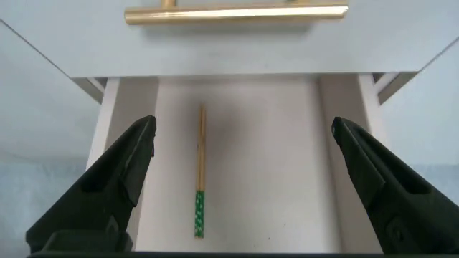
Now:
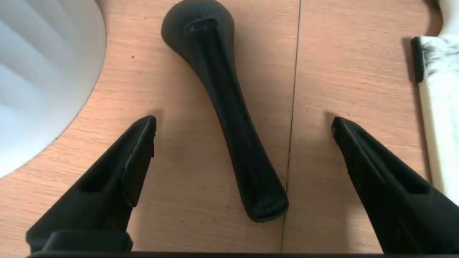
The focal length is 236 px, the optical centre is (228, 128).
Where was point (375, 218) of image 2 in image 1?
on the gripper
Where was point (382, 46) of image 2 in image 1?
out of view
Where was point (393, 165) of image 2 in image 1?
on the gripper
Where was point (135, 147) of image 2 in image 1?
on the gripper
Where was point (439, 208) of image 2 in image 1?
on the gripper
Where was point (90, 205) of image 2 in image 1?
on the gripper
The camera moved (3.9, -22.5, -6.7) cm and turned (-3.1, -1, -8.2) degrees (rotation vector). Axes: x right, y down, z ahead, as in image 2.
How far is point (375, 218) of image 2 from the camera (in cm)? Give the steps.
Same point in image 1: it moves with the camera, so can't triangulate
Depth ≈ 8.9 cm
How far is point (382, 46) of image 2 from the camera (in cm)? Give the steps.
Same point in image 1: out of view, so can't triangulate
Depth ≈ 15.4 cm
